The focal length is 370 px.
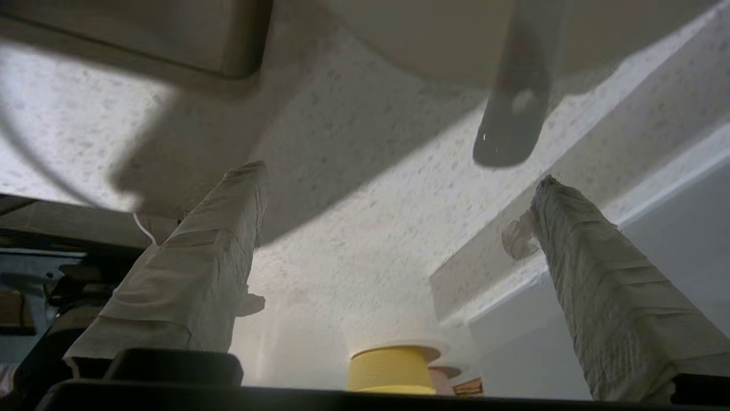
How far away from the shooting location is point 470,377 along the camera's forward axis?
23.04 inches

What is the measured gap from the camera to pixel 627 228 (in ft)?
0.585

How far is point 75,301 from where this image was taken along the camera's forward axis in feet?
1.092

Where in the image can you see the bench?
[353,217]

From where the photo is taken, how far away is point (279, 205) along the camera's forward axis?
21.6cm

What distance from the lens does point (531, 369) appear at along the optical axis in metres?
0.222

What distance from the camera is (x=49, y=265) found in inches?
12.92

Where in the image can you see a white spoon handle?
[512,113]

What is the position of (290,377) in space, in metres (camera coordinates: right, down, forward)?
(-0.106, 0.234, 0.506)

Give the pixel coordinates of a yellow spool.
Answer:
(394, 368)

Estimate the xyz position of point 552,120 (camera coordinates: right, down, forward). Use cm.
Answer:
(9.0, -4.2, 17.6)

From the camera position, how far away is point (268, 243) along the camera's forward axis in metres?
0.247

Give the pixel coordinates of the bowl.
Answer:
(444, 39)

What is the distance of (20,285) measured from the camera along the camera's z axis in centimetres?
33.2
